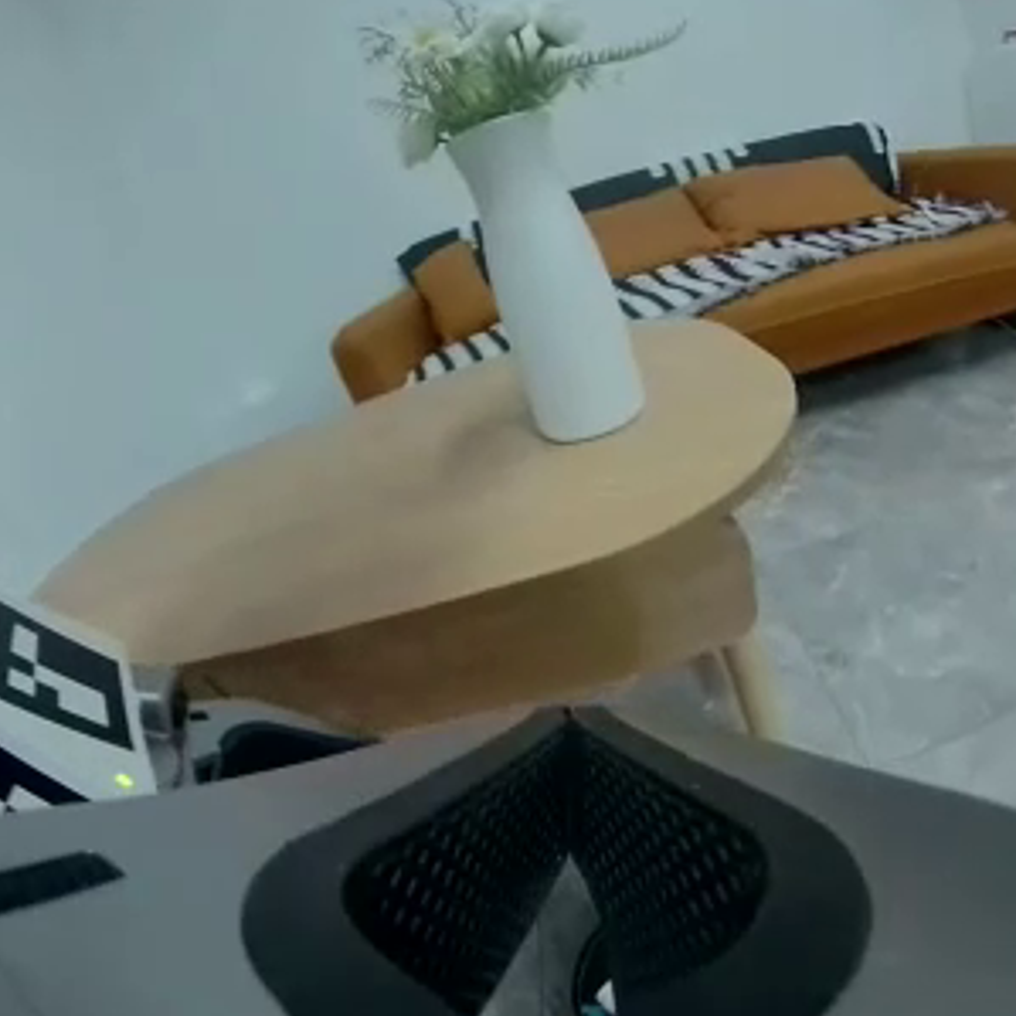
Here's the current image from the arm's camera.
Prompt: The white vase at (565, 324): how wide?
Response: I'd estimate 7.7 cm.

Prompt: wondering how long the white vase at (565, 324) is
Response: close to 22.7 cm

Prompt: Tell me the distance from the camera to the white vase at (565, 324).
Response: The white vase at (565, 324) sits about 35.1 cm away.

